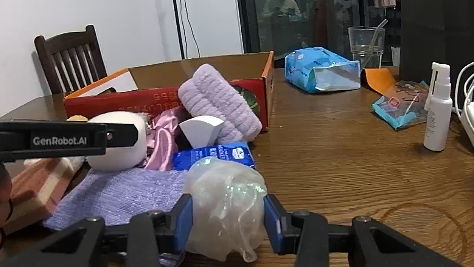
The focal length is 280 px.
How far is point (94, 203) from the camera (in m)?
0.196
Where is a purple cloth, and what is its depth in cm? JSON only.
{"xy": [161, 136], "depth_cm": 28.1}
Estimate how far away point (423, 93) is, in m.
0.319
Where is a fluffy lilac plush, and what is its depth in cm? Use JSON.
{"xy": [205, 94], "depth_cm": 30.5}
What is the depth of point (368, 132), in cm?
32.0
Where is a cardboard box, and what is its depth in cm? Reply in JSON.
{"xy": [111, 97], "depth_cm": 37.9}
